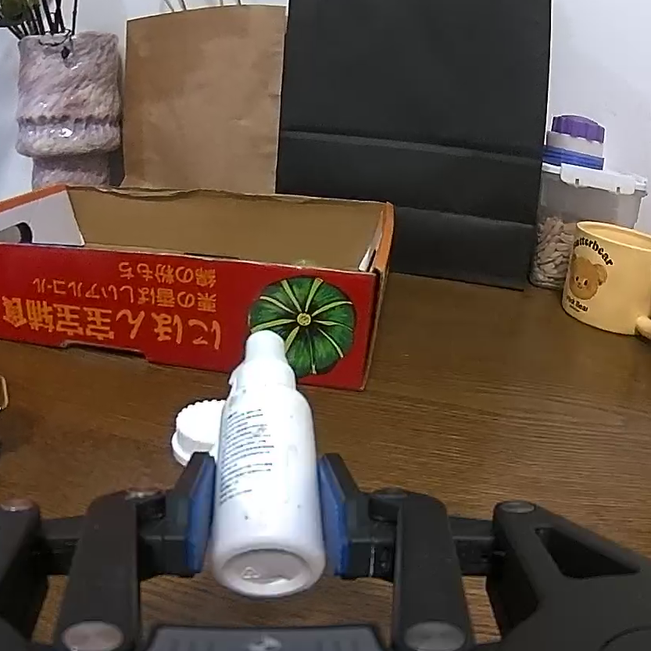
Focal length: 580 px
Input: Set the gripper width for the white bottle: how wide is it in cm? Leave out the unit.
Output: 2.4
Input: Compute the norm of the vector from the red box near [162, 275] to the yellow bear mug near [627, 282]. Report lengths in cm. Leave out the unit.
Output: 36.5
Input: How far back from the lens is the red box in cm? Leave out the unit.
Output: 32.5
